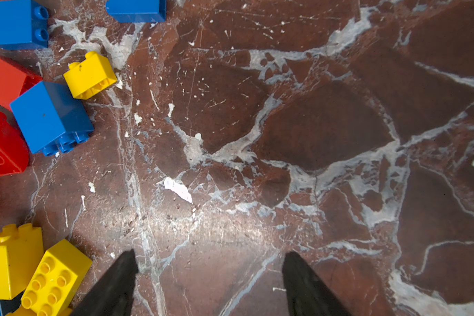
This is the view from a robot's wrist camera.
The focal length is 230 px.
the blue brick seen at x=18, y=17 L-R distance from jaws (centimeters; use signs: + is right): -14.5
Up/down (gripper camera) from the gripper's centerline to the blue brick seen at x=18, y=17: up
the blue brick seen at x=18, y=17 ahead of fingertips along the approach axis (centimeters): 14.0
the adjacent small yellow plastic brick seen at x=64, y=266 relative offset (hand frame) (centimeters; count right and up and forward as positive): [-10.9, -8.4, +5.6]
